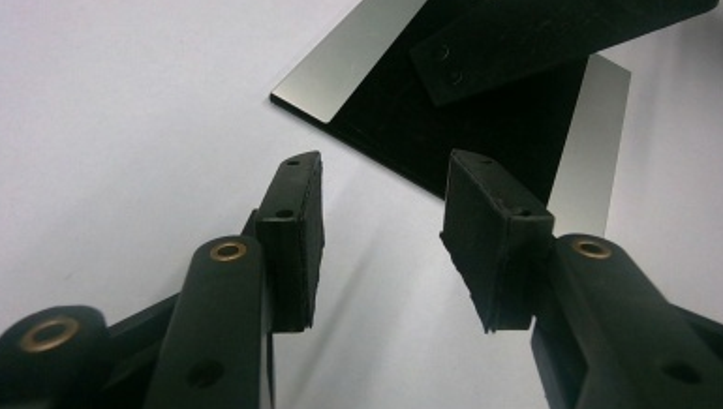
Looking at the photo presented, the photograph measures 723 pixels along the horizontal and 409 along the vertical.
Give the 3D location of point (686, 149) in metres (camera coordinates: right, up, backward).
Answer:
(0.191, 0.033, -0.239)

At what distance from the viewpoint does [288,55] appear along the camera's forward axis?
0.647 ft

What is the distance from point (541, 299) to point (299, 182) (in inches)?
2.23

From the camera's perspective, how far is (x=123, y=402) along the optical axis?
60mm

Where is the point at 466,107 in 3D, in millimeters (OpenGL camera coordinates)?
(52, 48, -203)

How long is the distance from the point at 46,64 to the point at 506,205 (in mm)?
184

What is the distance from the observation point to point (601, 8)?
16.7 centimetres

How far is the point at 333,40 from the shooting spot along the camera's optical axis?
0.681 ft

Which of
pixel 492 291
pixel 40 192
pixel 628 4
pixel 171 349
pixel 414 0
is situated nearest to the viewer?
pixel 171 349

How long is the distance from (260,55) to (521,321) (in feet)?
0.54

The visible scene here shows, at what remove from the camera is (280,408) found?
12.3 cm

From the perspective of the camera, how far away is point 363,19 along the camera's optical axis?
0.22 meters

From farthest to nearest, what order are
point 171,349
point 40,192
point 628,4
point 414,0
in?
1. point 414,0
2. point 628,4
3. point 40,192
4. point 171,349

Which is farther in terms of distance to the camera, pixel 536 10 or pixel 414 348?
pixel 536 10

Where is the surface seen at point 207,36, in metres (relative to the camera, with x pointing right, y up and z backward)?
(-0.073, 0.079, -0.191)

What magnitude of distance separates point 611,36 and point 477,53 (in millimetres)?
54

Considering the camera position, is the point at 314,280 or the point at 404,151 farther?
the point at 404,151

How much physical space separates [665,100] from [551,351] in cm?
26.2

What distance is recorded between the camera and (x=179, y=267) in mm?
136

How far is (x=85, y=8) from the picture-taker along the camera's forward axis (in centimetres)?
18.1

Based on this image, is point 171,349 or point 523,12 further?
point 523,12

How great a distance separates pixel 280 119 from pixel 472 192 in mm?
107

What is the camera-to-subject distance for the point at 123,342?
0.213 ft
